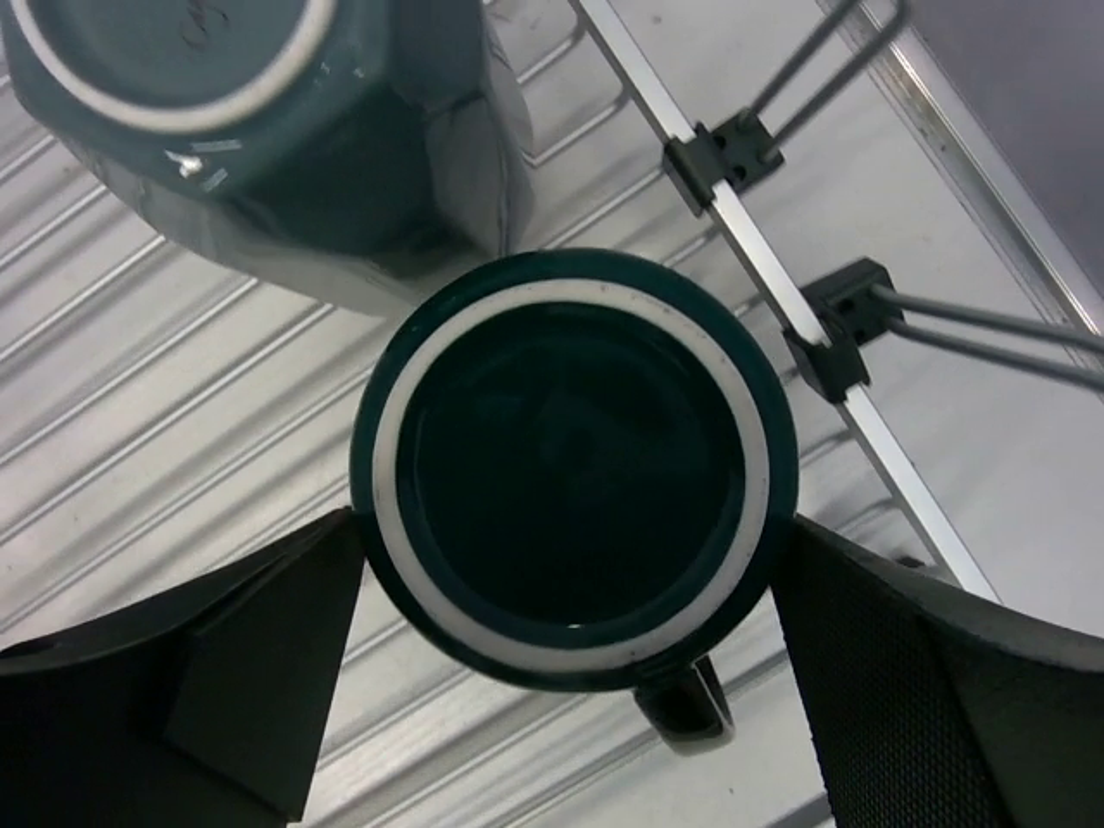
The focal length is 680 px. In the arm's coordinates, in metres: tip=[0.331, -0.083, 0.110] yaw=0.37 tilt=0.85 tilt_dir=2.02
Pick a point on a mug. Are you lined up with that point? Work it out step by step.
Mug: at (573, 464)
Where the gripper would land if lowered straight down: (559, 506)
Gap right in the picture: about 0.004 m
Gap up in the picture: about 0.011 m
Picture right, in the arm's axes = (cos(yaw), sin(yaw)) = (cos(0.37), sin(0.37)) = (0.932, 0.362)
Picture up, in the arm's axes = (-sin(yaw), cos(yaw)) = (-0.362, 0.932)
Move = gap right * picture right + gap up * picture up = 0.004 * (0.932, 0.362) + 0.011 * (-0.362, 0.932) = (0.000, 0.012) m
New position = tip + move = (0.331, -0.083) + (0.000, 0.012) = (0.331, -0.071) m
Length of the move = sqrt(0.000^2 + 0.012^2) = 0.012 m
Lined up (within 0.02 m)? 0.012 < 0.02, so yes
